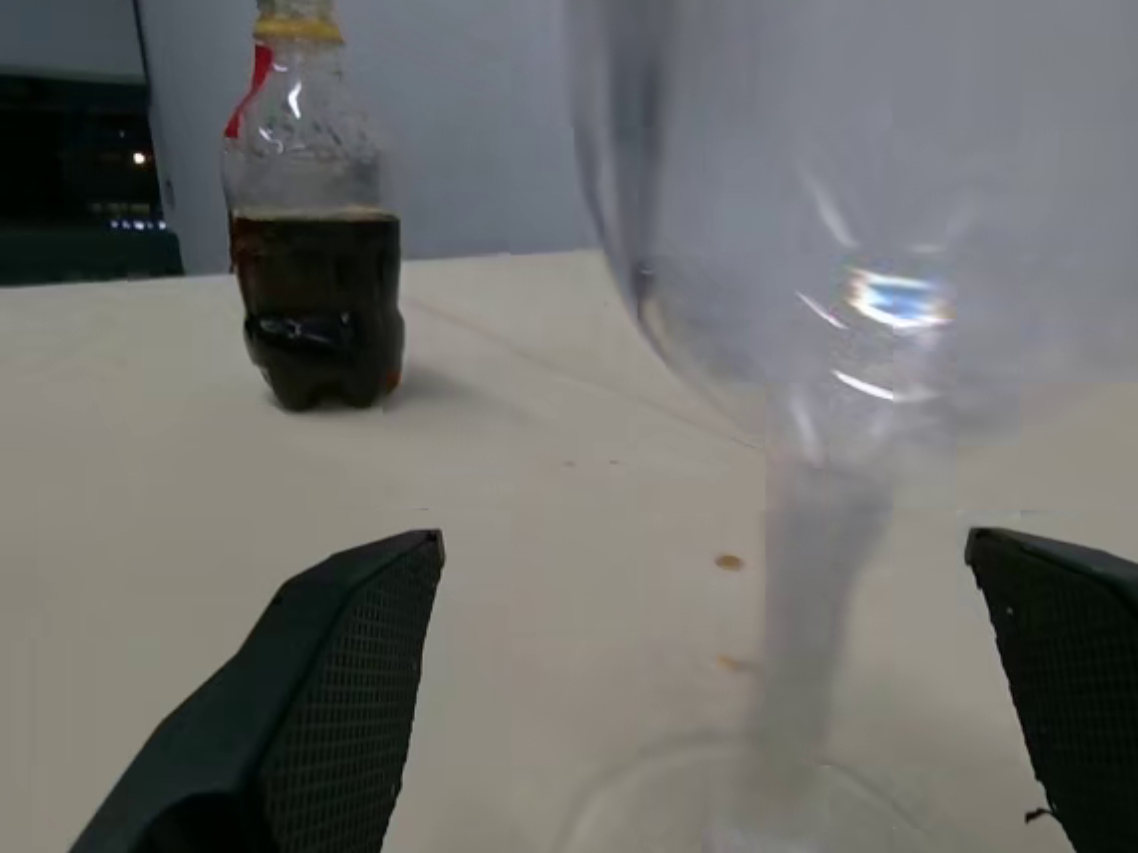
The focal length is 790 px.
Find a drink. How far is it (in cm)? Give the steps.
Pixel: (315, 274)
Opposite edges: (314, 213), (322, 398)
Span in the image = √((322 − 314)² + (398 − 213)²) = 185 px
Real span ≈ 7.6 cm
Depth = focal length × real span ÷ span in the image = 790 × 7.6 ÷ 185 = 32.5 cm
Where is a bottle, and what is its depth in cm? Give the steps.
Pixel: (311, 224)
Opposite edges: (230, 212), (381, 196)
Span in the image = √((381 − 230)² + (212 − 196)²) = 152 px
Real span ≈ 5.7 cm
Depth = focal length × real span ÷ span in the image = 790 × 5.7 ÷ 152 = 29.6 cm
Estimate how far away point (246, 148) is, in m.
0.285
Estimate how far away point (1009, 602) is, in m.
0.092
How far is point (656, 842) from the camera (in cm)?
14.1
